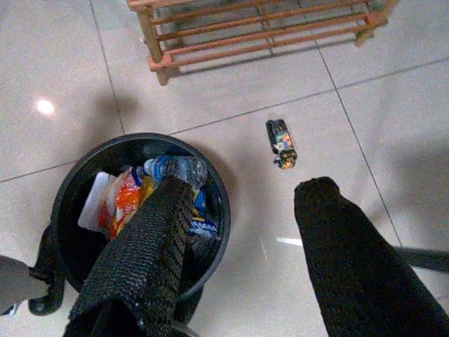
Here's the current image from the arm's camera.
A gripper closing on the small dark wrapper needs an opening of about 2.0 inches.
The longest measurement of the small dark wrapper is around 4.7 inches.
